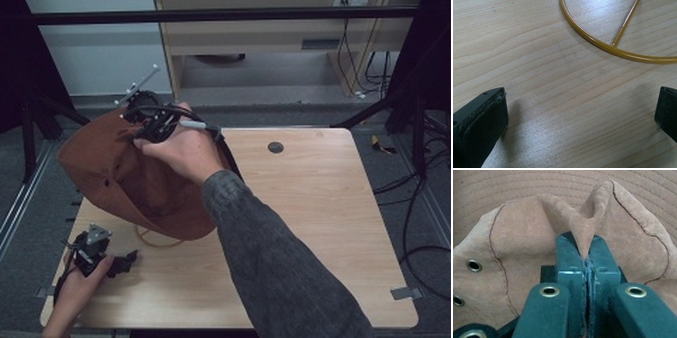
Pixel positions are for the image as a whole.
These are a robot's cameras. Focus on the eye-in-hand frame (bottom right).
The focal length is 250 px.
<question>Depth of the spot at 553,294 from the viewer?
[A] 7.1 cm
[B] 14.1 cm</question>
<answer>A</answer>
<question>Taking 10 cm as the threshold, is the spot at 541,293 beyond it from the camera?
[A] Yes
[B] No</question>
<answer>B</answer>
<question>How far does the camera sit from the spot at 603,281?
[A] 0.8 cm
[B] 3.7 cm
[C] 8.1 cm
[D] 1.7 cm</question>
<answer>C</answer>
